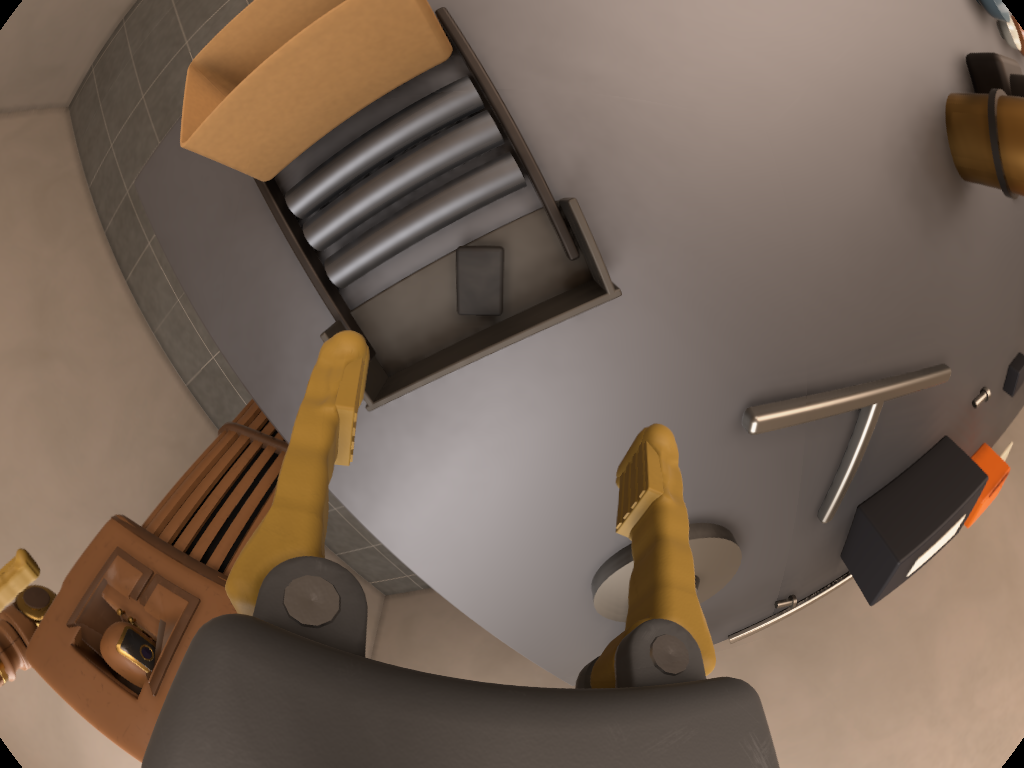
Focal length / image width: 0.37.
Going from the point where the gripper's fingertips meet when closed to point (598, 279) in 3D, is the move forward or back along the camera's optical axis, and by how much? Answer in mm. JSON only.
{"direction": "forward", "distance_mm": 150}

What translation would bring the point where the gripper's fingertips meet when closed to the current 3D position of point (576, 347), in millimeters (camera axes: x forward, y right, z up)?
(217, 64, 45)

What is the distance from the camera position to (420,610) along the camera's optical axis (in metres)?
1.783

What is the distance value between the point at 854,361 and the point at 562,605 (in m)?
0.606

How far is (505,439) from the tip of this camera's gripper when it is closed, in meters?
0.272

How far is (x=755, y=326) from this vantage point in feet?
1.111

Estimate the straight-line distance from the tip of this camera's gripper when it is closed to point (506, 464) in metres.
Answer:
0.296

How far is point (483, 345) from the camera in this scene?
0.988ft

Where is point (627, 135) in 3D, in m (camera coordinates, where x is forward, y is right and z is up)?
(0.259, 0.098, 0.210)

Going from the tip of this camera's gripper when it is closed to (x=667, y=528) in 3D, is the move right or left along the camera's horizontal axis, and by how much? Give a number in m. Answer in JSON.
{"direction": "right", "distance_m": 0.046}

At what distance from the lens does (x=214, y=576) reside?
39.6 cm

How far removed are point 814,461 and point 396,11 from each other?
2.285 feet

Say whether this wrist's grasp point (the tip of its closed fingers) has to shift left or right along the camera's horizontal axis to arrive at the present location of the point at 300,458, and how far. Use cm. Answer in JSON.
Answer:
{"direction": "left", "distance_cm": 4.3}

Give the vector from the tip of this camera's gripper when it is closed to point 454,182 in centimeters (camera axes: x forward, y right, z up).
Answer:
(12.3, -4.1, 16.5)

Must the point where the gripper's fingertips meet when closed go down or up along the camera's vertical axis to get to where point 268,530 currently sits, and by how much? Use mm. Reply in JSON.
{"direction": "down", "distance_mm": 16}

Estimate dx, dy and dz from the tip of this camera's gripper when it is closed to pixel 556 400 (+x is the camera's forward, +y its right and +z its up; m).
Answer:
(0.244, 0.048, -0.007)

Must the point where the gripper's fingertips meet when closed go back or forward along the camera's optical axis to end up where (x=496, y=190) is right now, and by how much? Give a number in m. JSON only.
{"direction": "forward", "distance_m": 0.124}

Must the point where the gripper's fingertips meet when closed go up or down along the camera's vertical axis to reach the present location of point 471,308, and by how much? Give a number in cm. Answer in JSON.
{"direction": "up", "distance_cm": 7.4}

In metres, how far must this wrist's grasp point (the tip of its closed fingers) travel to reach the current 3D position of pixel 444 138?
0.225

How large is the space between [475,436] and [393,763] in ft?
1.247
